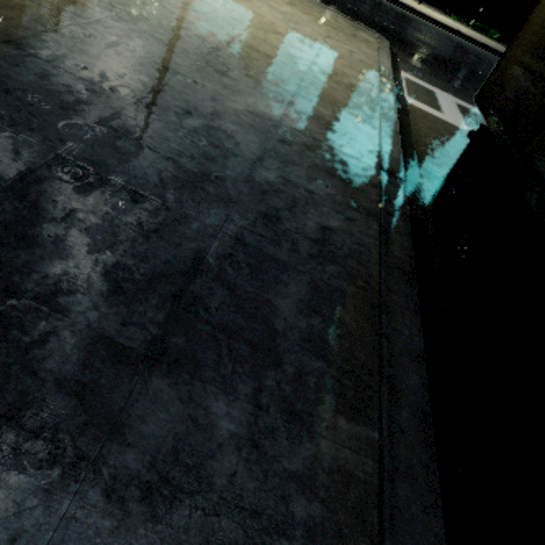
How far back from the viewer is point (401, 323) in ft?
12.3

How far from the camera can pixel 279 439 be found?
2656 millimetres

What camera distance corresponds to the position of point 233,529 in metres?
2.27

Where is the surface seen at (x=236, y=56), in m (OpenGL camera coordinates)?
(-0.50, 3.02, -6.94)

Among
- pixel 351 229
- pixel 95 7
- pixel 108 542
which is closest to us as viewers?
pixel 108 542

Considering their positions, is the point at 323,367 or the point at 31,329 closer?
the point at 31,329

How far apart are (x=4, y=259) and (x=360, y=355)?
6.87 feet

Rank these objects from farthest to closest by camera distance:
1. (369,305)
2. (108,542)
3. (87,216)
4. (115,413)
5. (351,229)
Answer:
(351,229) → (369,305) → (87,216) → (115,413) → (108,542)

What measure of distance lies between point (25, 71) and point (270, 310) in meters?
2.98

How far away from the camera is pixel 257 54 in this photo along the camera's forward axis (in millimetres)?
7430

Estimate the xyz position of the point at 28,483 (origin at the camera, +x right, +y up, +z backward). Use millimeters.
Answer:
(-878, -742, -2071)

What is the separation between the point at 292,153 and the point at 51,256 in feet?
9.66

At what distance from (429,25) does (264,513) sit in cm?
2795

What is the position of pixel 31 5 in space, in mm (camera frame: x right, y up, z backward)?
(-2627, 2901, -5355)

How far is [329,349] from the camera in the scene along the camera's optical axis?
10.7 feet

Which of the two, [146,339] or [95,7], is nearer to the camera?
[146,339]

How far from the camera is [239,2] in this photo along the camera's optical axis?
9.75 metres

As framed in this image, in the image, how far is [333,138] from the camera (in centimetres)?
603

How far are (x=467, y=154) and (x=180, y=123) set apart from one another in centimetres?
348

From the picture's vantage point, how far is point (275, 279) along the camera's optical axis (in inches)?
140

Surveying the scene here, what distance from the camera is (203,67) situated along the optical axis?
19.9 ft

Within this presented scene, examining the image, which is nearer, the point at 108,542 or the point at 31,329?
the point at 108,542

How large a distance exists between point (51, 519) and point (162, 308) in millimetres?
1153
